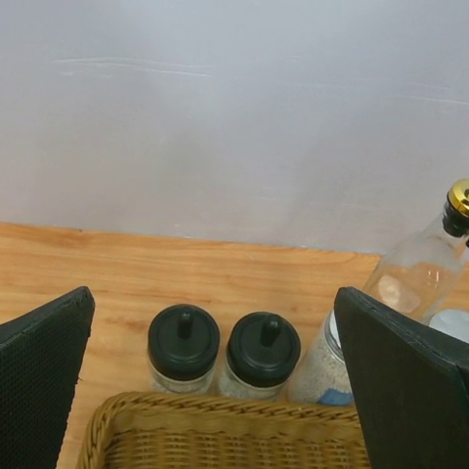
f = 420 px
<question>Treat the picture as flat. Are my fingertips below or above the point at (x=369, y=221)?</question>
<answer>Below</answer>
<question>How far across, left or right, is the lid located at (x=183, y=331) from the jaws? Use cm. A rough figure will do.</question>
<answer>3 centimeters left</answer>
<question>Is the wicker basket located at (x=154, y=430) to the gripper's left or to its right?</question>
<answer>Left</answer>
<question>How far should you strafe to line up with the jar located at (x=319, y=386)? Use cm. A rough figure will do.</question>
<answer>9 centimeters right</answer>
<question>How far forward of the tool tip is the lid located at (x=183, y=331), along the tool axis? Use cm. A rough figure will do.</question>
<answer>8 centimeters</answer>
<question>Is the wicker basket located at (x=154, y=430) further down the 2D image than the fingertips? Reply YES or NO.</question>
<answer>YES</answer>
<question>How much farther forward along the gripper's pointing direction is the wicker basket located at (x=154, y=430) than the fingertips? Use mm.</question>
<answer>34 millimeters</answer>
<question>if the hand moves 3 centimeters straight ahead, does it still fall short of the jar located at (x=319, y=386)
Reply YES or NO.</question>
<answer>YES</answer>
